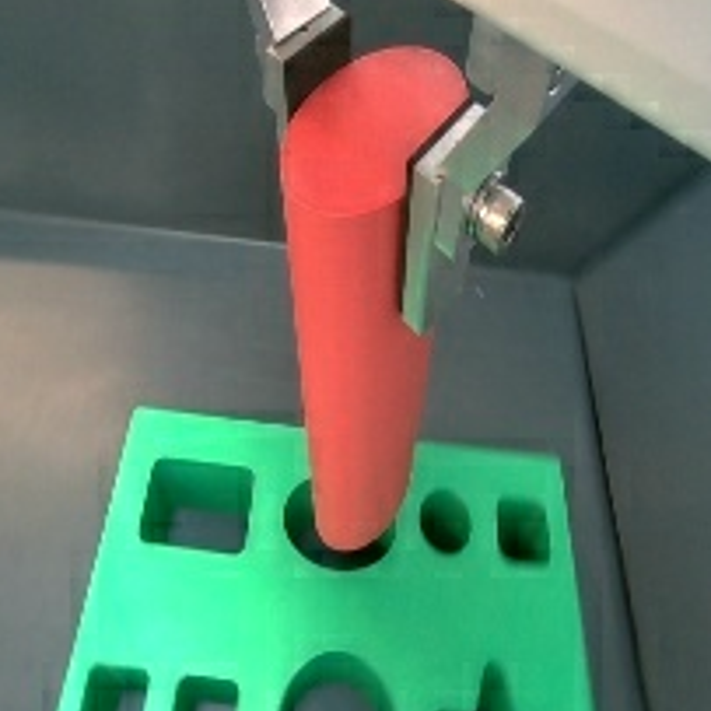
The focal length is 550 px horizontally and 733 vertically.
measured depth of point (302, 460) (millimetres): 289
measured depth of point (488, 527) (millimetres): 281
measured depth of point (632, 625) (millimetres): 314
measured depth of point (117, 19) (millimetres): 337
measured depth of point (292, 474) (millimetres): 284
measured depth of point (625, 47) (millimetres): 69
